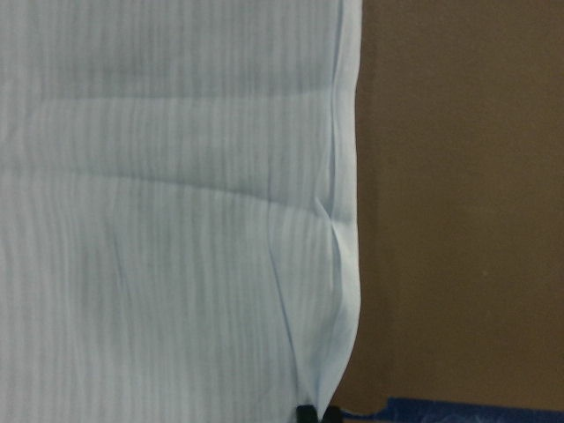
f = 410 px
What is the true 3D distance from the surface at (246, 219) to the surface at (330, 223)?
32 mm

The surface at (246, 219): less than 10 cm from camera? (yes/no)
no

